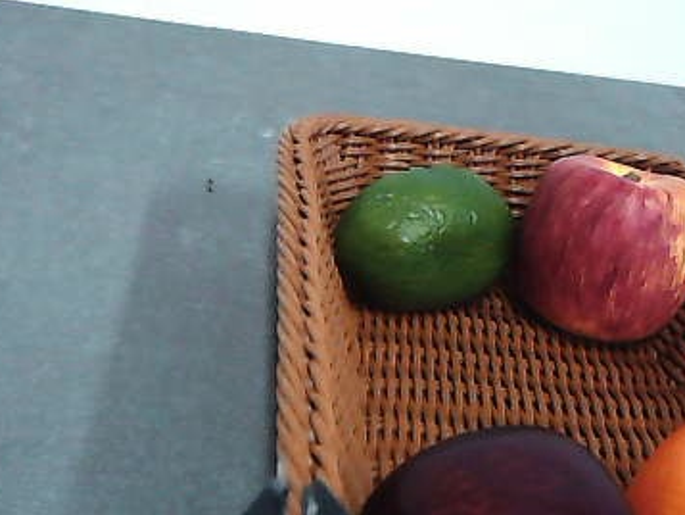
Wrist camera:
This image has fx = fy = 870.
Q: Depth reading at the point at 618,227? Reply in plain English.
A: The range from the camera to the point at 618,227 is 334 millimetres.
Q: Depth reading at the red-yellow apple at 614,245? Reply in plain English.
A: From where the picture was taken, the red-yellow apple at 614,245 is about 334 millimetres away.
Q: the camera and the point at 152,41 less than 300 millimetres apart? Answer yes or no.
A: No
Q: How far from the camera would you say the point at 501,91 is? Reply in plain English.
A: From where the picture was taken, the point at 501,91 is about 695 millimetres away.
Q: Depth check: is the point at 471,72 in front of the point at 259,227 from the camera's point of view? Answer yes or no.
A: No
